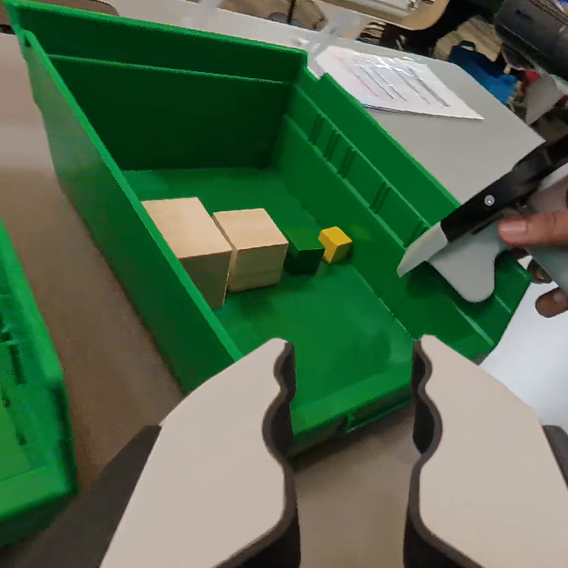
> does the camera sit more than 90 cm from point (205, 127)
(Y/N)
N
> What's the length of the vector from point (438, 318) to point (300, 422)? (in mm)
182
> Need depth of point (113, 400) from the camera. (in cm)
26.0
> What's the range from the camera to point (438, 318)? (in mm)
333
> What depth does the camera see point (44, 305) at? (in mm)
298
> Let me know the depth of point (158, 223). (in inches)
11.8
